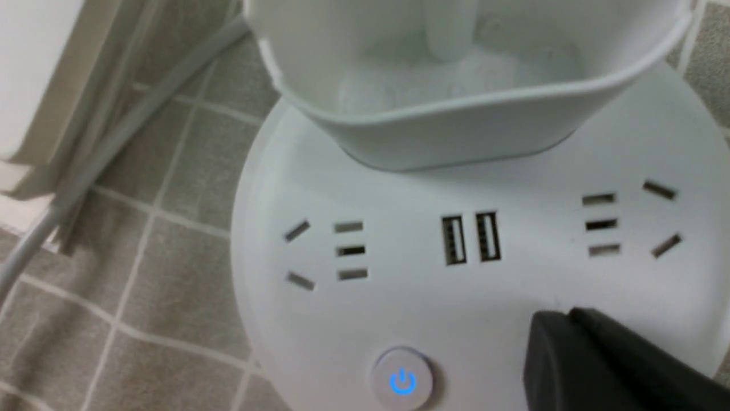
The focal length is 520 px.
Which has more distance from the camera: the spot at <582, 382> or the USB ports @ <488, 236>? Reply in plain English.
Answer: Of the two, the USB ports @ <488, 236> and the spot at <582, 382>, the farther is the USB ports @ <488, 236>.
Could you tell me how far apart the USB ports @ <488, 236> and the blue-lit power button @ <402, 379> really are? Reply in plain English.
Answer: In the real scene, the USB ports @ <488, 236> and the blue-lit power button @ <402, 379> are separated by 0.042 m, point to point.
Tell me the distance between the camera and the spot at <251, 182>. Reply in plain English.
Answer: The spot at <251, 182> appears at a camera distance of 0.143 m.
